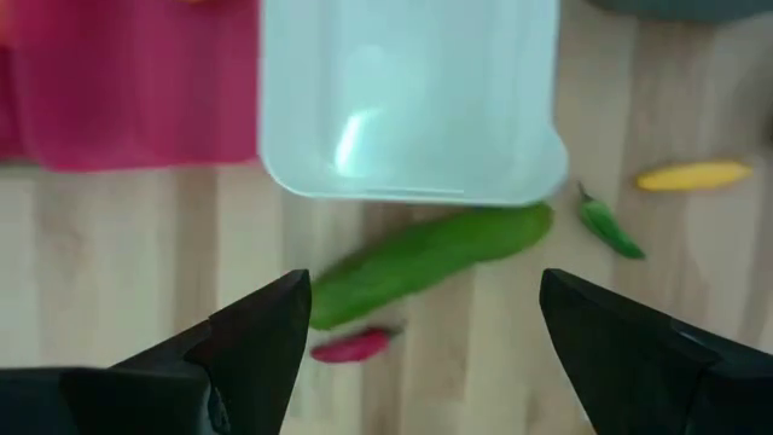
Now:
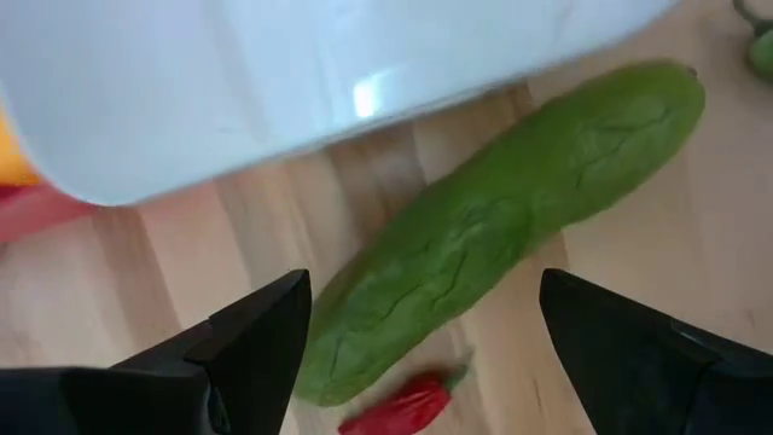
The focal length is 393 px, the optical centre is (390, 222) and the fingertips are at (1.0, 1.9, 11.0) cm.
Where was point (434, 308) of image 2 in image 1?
[404, 287]
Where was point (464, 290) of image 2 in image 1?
[421, 281]
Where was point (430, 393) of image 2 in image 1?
[376, 339]
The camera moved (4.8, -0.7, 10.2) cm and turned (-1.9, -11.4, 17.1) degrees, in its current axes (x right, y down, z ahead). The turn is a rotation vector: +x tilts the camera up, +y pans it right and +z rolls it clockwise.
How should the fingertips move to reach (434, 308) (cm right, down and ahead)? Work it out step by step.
In image 1: (404, 287)
Lens distortion: small
Without the rotation = (404, 287) rotated by (1.9, 11.4, -17.1) degrees = (500, 257)
Disparity in x = 500 - 434 = 66 px
Pixels from centre = 500 - 390 = 110 px
Depth = (focal length * move right - pixels from centre * move ahead) / disparity = (393 * 4.8 - 110 * 10.2) / 66 = (1886.4 - 1122) / 66 = 764.4 / 66 = 11.6 cm
Right of the camera = (x - centre x) * depth / focal length = (434 - 390) * 11.6 / 393 = 1.3 cm
Down from the camera = (y - centre y) * depth / focal length = (308 - 222) * 11.6 / 393 = 2.5 cm
Offset = (right, down, depth) - fingertips = (1.3, 2.5, 11.6) - (1.0, 1.9, 11.0) = (0.3, 0.6, 0.6) cm
Would closing now pinch that exact spot? yes
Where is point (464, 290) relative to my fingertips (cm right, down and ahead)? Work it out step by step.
In image 1: (421, 281)
Lens distortion: small
Without the rotation = (421, 281) rotated by (1.9, 11.4, -17.1) degrees = (515, 246)
Disparity in x = 515 - 464 = 51 px
Pixels from centre = 515 - 390 = 125 px
Depth = (focal length * move right - pixels from centre * move ahead) / disparity = (393 * 4.8 - 125 * 10.2) / 51 = (1886.4 - 1275) / 51 = 611.4 / 51 = 12.0 cm
Right of the camera = (x - centre x) * depth / focal length = (464 - 390) * 12.0 / 393 = 2.3 cm
Down from the camera = (y - centre y) * depth / focal length = (290 - 222) * 12.0 / 393 = 2.1 cm
Offset = (right, down, depth) - fingertips = (2.3, 2.1, 12.0) - (1.0, 1.9, 11.0) = (1.3, 0.2, 1.0) cm
Would closing now pinch that exact spot? maybe
